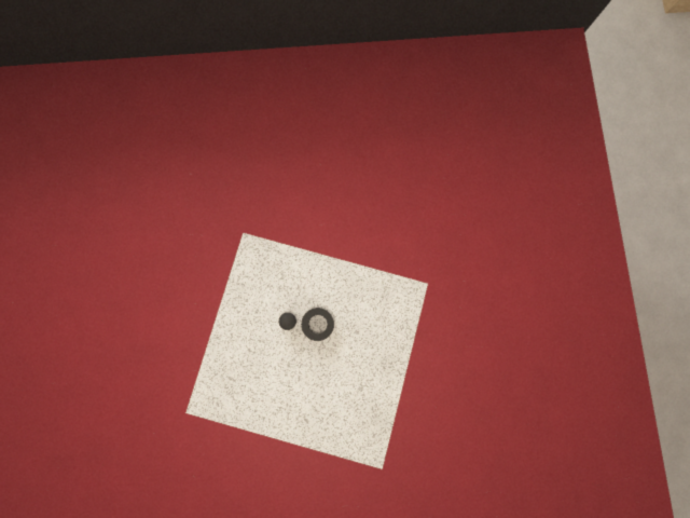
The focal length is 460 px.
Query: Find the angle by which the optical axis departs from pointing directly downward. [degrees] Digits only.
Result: 9
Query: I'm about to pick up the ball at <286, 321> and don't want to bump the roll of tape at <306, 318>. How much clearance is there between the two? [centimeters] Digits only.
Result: 0.9
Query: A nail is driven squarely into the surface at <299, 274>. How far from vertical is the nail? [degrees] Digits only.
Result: 0
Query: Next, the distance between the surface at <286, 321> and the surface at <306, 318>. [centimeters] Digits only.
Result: 3.6
